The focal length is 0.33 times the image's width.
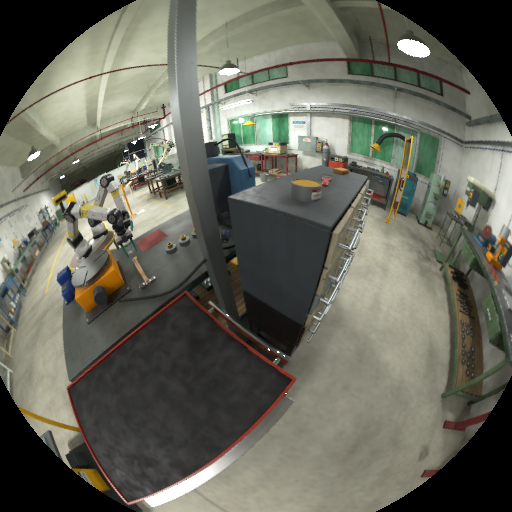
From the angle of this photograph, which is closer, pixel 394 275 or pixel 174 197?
pixel 394 275

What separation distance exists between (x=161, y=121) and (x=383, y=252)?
14.349m

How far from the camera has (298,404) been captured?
2.896 feet

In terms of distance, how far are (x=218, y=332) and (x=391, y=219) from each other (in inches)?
165.03

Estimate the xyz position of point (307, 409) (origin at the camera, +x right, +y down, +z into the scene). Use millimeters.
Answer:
(375, 1117, 840)

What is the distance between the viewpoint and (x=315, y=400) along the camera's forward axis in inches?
34.92

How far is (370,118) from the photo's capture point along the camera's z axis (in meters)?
2.558

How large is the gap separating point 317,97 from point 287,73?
1399 mm

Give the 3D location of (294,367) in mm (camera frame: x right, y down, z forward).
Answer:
(305, 884, 1126)

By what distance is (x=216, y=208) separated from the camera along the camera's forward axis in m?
1.045

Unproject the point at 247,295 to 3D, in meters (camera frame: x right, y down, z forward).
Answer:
(-0.044, 0.205, 0.868)

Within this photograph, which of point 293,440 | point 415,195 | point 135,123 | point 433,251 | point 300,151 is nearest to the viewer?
point 293,440

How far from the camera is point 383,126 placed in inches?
102.67

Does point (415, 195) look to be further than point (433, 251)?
Yes

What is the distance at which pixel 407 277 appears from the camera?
5.515 feet

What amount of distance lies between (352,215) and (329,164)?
165.97 inches

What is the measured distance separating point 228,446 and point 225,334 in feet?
1.045

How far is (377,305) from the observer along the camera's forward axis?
4.791 ft

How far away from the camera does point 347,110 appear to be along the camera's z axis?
2.936m

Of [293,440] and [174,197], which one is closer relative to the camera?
[293,440]

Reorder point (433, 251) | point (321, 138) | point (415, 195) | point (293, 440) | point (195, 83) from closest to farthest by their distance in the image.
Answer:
1. point (195, 83)
2. point (293, 440)
3. point (433, 251)
4. point (415, 195)
5. point (321, 138)

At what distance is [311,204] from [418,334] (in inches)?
76.15

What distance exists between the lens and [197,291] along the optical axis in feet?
5.055
